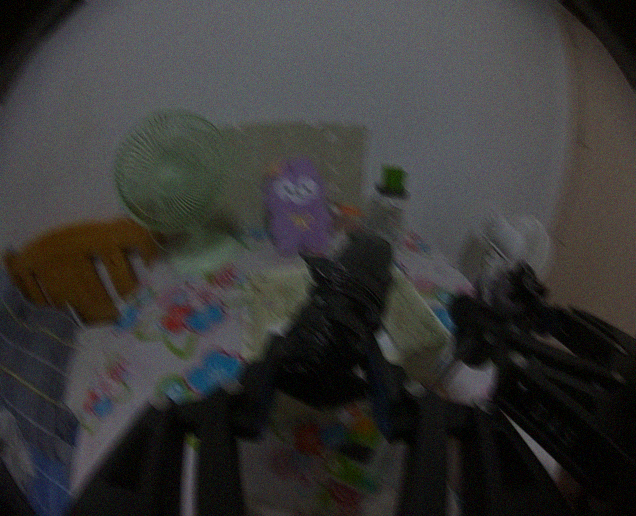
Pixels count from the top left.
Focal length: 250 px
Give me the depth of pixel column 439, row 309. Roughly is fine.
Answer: Somewhere near 0.39m.
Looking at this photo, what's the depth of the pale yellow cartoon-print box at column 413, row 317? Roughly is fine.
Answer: I'd estimate 0.27m.
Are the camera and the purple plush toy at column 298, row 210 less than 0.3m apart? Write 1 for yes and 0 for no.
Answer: 0
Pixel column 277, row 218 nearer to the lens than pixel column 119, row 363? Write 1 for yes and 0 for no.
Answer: 0
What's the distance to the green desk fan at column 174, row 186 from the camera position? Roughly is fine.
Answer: Its depth is about 0.32m.
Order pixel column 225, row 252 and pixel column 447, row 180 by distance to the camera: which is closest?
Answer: Pixel column 225, row 252 is nearer the lens.
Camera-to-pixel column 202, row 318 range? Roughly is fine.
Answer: 0.36m.
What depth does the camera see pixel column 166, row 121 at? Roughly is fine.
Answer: Close to 0.27m.
